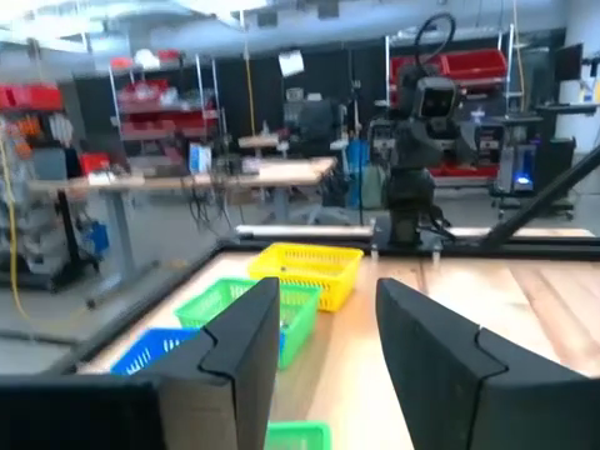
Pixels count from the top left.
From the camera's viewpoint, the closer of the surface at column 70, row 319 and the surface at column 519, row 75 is the surface at column 70, row 319.
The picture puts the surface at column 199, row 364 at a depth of 0.06 m.
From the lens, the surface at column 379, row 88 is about 4.38 m away.
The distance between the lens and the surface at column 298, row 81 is 4.62 m.
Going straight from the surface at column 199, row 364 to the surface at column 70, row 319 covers 2.71 m.
